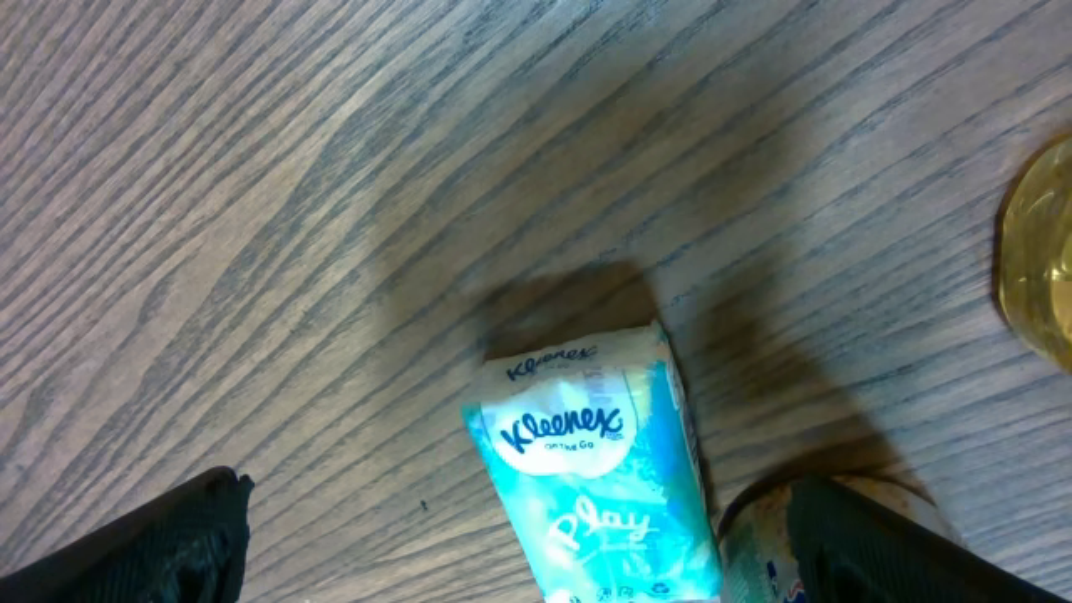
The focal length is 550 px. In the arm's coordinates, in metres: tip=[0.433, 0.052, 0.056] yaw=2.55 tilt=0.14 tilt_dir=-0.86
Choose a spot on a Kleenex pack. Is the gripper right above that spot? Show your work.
Kleenex pack: at (575, 416)
Going straight down, the gripper lands at: (552, 387)
Gap right in the picture ≈ 0.006 m
Gap up in the picture ≈ -0.006 m
Picture right, in the arm's axes = (cos(yaw), sin(yaw)) = (cos(2.55), sin(2.55)) = (-0.830, 0.558)
Picture up, in the arm's axes = (-sin(yaw), cos(yaw)) = (-0.558, -0.830)
Move = gap right × picture right + gap up × picture up = 0.006 × (-0.830, 0.558) + (-0.006) × (-0.558, -0.830) = (-0.002, 0.008) m
New position = tip + move = (0.433, 0.052) + (-0.002, 0.008) = (0.431, 0.060) m
Length of the move = √((-0.002)² + 0.008²) = 0.008 m
Lined up (within 0.02 m)? 0.008 < 0.02, so yes
